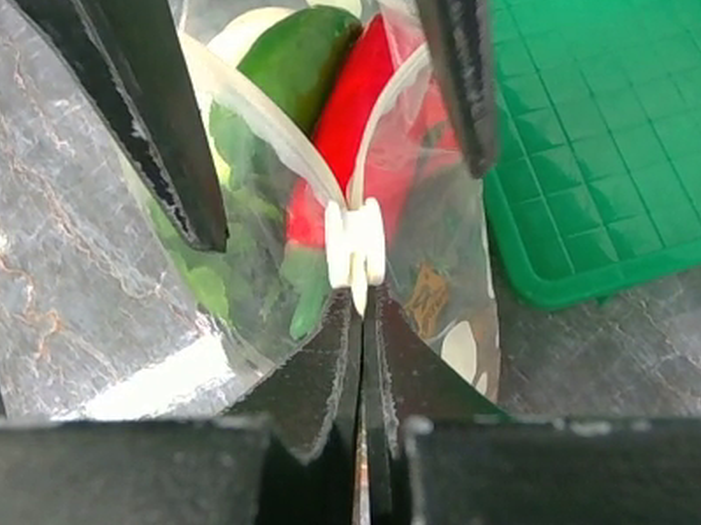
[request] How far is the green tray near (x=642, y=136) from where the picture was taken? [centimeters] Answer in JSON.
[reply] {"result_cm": 39.9}
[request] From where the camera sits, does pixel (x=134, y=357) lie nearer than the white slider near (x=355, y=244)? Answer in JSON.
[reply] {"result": false}
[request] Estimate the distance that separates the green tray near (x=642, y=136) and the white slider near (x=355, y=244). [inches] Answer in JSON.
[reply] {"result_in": 13.0}
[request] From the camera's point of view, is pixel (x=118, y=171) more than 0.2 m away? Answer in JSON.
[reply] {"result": true}
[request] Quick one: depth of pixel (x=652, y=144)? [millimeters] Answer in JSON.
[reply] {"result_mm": 396}
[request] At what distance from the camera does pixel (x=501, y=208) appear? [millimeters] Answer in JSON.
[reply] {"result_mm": 332}
